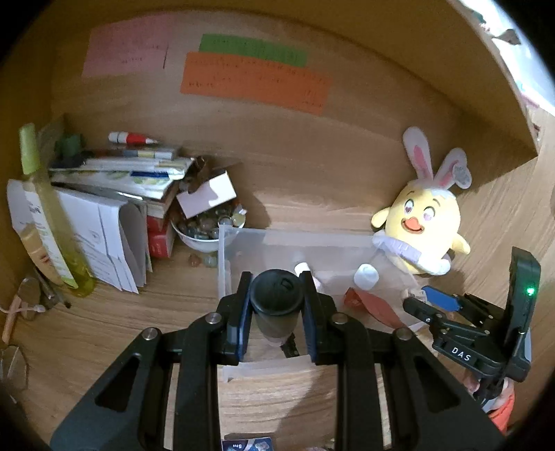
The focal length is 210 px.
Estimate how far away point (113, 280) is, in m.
0.201
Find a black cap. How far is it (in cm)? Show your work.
Position in the image: (276, 293)
Edge pixels: (249, 290), (303, 294)
Apparent span = sqrt((303 - 249)^2 + (294 - 290)^2) = 54 px
True span ≈ 2.7 cm
Distance from the camera = focal length * true span / apparent span = 210 * 2.7 / 54 = 10.5 cm
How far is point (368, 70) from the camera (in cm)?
24.4
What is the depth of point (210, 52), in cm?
20.2
